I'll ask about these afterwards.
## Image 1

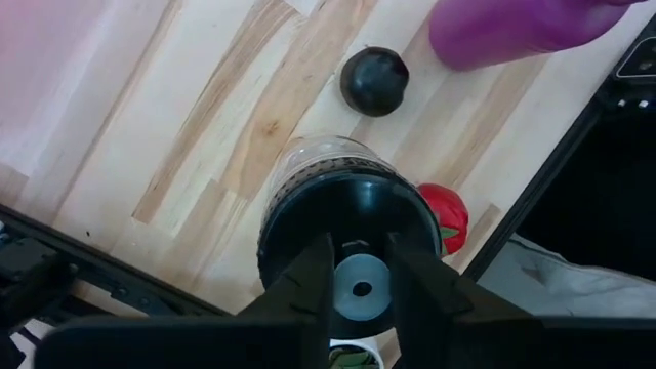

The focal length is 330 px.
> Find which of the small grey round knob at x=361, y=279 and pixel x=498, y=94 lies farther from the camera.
Pixel x=498, y=94.
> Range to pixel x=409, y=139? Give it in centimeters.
31.3 cm.
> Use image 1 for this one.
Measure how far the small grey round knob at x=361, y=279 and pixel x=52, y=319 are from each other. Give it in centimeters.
33.2 cm.
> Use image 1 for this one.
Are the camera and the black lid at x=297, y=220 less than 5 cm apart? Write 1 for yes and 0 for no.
0
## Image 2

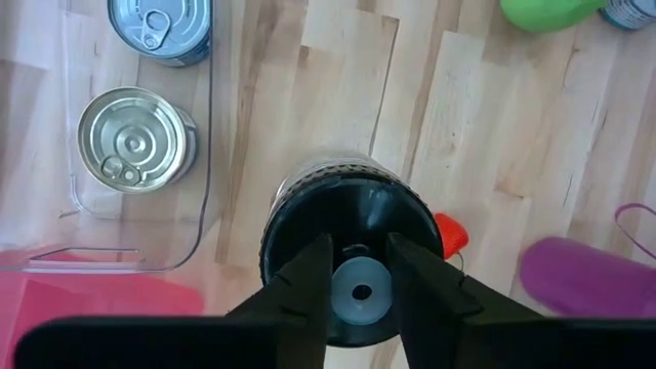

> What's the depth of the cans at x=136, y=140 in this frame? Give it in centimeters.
27.0 cm.
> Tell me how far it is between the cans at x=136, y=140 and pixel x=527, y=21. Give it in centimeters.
34.8 cm.
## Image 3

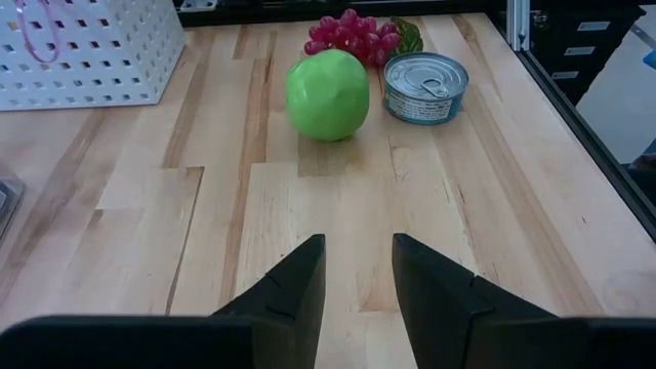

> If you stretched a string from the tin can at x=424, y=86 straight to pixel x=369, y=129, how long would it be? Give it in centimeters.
7.0 cm.
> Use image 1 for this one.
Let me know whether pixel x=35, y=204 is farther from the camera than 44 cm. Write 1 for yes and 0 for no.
0
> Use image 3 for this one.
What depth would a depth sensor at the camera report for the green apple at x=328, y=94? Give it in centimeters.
27.6 cm.
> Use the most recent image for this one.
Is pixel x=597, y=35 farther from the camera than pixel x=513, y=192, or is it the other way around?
Pixel x=597, y=35.
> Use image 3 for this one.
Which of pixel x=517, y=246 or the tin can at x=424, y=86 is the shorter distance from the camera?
Pixel x=517, y=246.
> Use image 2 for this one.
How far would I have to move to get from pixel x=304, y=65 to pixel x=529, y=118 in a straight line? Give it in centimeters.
22.9 cm.
